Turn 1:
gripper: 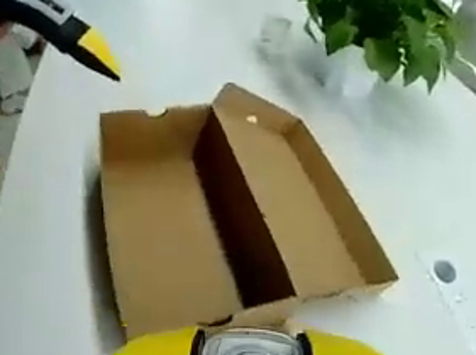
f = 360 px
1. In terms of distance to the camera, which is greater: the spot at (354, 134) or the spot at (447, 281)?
spot at (354, 134)
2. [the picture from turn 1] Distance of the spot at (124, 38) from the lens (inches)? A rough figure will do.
30
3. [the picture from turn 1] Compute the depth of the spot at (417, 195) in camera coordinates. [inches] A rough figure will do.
22
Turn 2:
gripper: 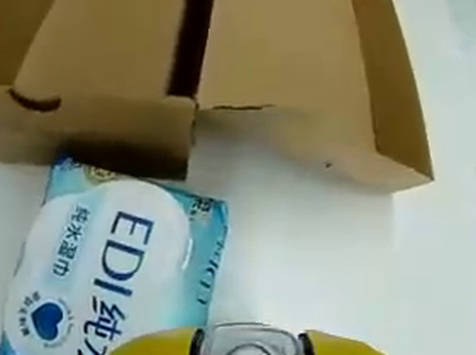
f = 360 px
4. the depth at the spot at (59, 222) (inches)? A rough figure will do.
6
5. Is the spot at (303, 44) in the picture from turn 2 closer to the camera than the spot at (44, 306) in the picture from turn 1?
yes
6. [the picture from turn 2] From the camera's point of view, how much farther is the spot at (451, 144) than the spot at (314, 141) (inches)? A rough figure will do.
5
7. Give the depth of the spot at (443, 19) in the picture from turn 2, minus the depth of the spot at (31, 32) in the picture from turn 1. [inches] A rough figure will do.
-43
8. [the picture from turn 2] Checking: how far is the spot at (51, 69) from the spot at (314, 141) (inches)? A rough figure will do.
8
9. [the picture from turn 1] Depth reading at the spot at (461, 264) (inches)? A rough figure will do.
18
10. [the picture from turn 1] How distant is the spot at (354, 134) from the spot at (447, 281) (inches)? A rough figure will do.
13
